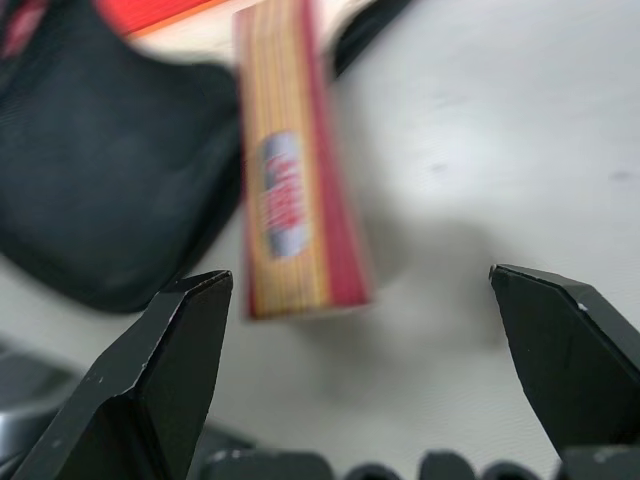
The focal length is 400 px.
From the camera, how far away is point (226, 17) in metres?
0.141

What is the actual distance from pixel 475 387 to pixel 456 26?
0.351 feet

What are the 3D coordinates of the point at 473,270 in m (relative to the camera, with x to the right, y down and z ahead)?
(0.045, 0.009, 0.111)

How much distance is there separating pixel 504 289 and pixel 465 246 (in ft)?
0.051

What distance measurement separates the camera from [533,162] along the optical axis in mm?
109

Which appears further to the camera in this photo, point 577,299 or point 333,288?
point 333,288

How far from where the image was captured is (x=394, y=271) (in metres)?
0.118

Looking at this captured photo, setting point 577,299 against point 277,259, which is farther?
point 277,259

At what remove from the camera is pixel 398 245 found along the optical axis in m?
0.118

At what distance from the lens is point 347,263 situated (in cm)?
10.4

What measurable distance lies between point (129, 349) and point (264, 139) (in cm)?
7.3

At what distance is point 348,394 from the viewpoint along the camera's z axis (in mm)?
117

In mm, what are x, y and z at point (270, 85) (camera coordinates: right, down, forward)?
(-13, -47, 119)

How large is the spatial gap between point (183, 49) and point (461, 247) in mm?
121

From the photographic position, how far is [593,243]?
0.102 meters

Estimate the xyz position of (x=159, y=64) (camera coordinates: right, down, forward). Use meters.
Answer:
(-0.059, -0.067, 0.149)

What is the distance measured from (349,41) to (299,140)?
1.61 inches

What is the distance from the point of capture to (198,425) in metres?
0.076

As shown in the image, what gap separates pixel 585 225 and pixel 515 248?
18 millimetres

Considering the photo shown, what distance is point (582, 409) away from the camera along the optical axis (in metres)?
0.069

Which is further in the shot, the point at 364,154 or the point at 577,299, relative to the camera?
the point at 364,154
